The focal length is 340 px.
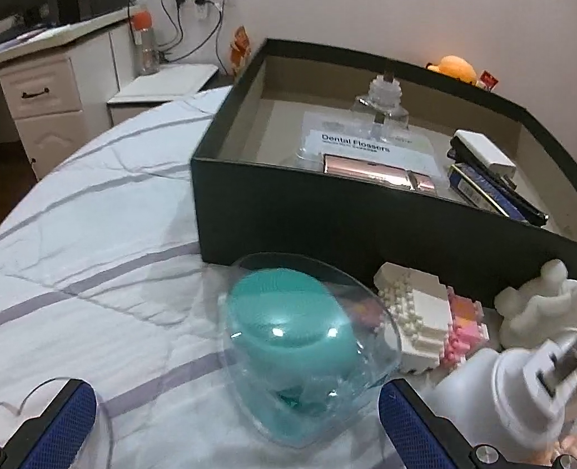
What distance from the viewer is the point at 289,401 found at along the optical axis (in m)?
0.099

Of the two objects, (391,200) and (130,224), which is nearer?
(391,200)

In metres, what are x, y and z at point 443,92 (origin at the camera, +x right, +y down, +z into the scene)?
(0.159, -0.146, 0.301)

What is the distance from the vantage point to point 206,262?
15.4 cm

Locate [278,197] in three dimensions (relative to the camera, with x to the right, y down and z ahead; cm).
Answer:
(-0.3, -1.4, 12.7)

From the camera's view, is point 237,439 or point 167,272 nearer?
point 237,439

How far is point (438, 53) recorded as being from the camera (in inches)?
44.94

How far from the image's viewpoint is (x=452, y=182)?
230 mm

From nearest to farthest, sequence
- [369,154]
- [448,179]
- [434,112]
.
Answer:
[369,154]
[448,179]
[434,112]

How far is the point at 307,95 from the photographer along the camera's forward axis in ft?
1.031

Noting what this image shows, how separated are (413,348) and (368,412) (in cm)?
2.9

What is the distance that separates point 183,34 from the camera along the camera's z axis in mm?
1151

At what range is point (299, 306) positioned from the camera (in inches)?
4.41

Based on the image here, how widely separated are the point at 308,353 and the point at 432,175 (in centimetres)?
12.8

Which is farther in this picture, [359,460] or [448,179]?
[448,179]

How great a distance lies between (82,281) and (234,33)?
3.990 ft

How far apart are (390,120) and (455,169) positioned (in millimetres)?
58

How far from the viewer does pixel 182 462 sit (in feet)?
0.292

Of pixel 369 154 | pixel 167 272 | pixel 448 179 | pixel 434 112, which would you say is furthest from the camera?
pixel 434 112

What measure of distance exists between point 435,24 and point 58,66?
4.255 ft

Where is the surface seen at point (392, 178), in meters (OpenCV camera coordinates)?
(0.046, -0.025, 0.145)

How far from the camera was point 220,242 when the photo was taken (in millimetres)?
145

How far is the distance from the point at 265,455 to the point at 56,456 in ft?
0.219
